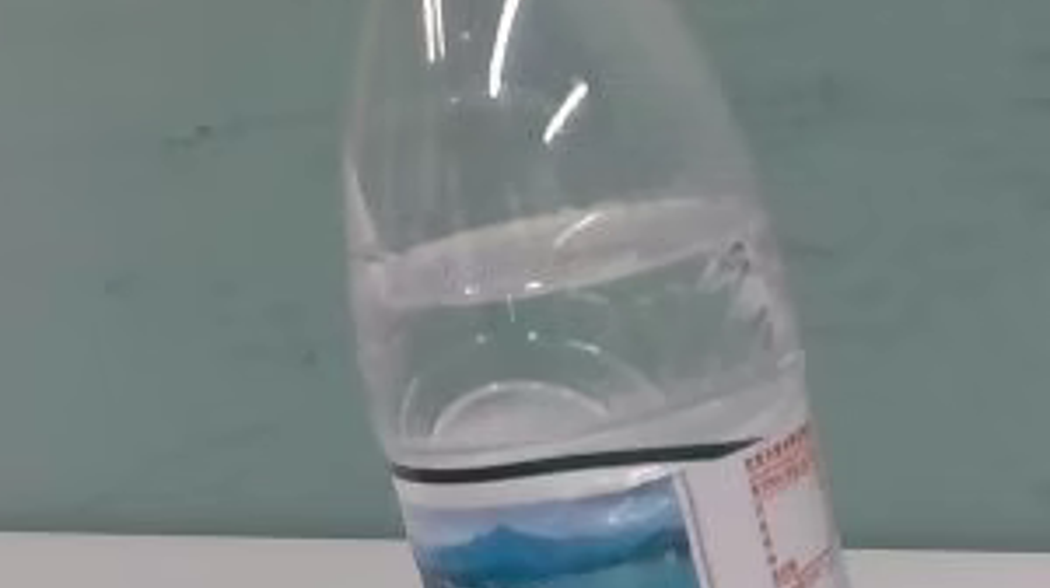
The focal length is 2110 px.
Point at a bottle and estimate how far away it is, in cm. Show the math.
Position in the image: (582, 358)
Endpoints: (368, 399), (788, 308)
Span in the image = sqrt((788 - 368)^2 + (399 - 308)^2) = 430 px
Actual span: about 6.1 cm
Distance from the camera = focal length * actual span / span in the image = 2110 * 6.1 / 430 = 29.9 cm
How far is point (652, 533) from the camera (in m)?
0.285
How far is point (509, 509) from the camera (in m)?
0.286
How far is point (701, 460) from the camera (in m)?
0.287
